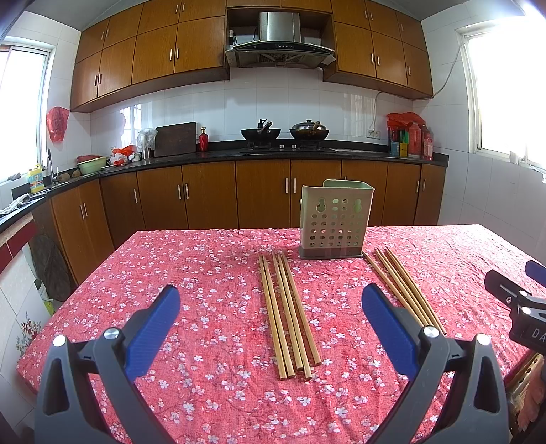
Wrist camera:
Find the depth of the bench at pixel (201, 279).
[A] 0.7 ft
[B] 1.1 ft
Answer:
[B] 1.1 ft
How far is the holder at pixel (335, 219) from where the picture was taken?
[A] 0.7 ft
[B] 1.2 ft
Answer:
[B] 1.2 ft
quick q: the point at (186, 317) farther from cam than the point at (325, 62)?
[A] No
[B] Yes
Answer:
[A] No
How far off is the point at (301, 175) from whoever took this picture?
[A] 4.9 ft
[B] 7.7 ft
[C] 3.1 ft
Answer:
[A] 4.9 ft
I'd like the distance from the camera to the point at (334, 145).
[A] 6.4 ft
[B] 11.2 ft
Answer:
[A] 6.4 ft
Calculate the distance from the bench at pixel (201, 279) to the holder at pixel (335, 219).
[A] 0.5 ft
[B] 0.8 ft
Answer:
[B] 0.8 ft
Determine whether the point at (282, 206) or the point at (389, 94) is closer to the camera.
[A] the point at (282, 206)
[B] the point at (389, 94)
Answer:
[A] the point at (282, 206)
